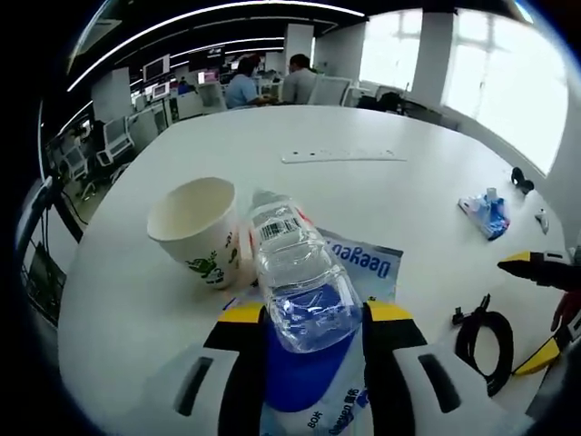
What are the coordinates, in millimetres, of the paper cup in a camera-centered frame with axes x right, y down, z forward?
[-101, -2, 146]
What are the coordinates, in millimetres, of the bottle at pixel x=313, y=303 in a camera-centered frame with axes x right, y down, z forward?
[2, 45, 103]
